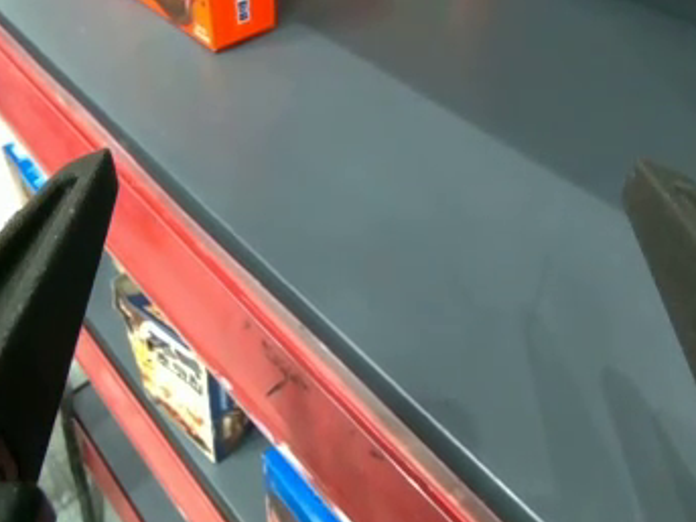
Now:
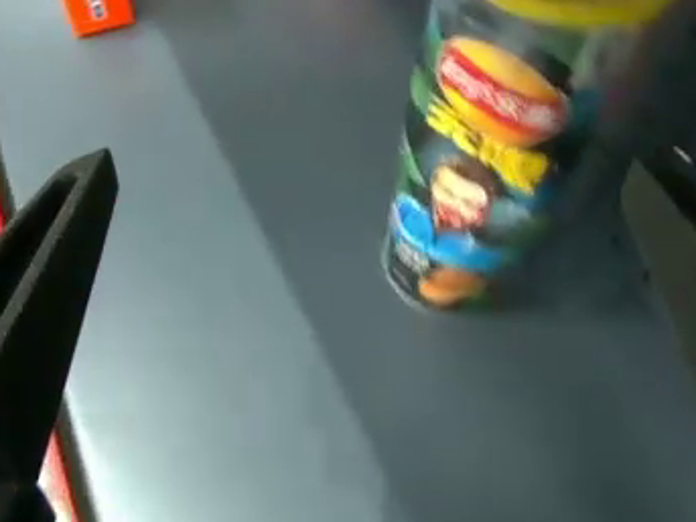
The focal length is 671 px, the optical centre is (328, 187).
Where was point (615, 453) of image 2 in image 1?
out of view
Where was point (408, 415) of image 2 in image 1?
out of view
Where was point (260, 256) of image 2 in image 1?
hidden
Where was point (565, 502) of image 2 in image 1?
out of view
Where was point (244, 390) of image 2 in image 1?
out of view
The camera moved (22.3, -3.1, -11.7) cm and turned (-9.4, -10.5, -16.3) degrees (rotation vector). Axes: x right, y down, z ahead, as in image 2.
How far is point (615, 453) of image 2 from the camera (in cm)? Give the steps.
In image 1: out of view, so can't triangulate
Depth by eye ~ 31.3 cm
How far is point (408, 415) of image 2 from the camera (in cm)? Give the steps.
In image 1: out of view, so can't triangulate
Depth by eye ~ 32.0 cm
